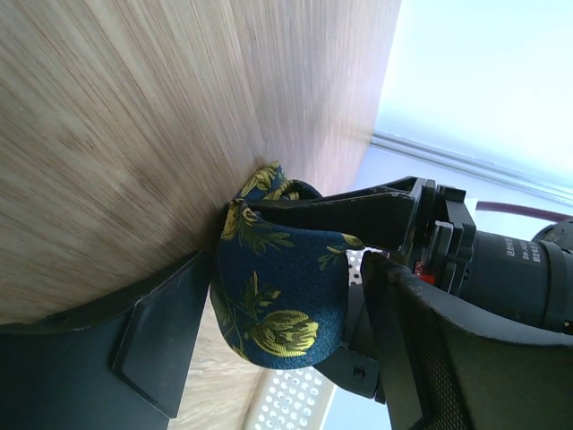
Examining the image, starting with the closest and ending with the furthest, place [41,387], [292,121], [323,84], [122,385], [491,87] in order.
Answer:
1. [41,387]
2. [122,385]
3. [292,121]
4. [323,84]
5. [491,87]

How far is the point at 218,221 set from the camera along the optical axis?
0.511 ft

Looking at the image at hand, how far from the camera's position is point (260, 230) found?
123 mm

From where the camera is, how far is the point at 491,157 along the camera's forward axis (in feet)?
2.466

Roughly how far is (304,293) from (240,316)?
1.00 inches

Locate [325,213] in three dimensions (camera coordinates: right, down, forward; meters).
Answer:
(0.015, 0.000, 0.141)

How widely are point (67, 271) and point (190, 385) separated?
13.7cm

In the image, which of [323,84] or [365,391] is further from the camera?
[323,84]

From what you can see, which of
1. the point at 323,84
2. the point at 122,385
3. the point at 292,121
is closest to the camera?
the point at 122,385

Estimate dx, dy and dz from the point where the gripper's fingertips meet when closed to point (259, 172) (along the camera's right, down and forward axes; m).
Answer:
(-0.012, -0.039, 0.027)

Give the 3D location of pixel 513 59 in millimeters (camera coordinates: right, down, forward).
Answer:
(353, -243, 543)

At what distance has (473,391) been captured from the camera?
64mm

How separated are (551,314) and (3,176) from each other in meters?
0.179

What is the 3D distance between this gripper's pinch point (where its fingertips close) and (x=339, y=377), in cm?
5.8

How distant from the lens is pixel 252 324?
0.124 metres

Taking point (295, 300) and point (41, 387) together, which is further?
point (295, 300)

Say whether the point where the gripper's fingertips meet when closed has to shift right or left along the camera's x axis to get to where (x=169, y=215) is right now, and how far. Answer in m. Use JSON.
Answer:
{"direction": "left", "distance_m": 0.036}

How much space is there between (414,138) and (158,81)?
79.4 cm

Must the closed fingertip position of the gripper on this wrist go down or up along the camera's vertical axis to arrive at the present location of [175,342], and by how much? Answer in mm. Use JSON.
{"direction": "down", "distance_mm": 22}

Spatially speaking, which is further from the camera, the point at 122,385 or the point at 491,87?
the point at 491,87

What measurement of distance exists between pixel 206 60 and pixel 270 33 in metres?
0.048

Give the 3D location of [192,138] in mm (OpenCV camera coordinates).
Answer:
(-31, -25, 114)

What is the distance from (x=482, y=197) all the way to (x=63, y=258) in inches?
32.69

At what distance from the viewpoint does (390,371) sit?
0.111 metres

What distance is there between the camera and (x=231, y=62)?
4.75 inches

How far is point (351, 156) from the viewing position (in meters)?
0.550

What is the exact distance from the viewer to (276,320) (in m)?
0.122
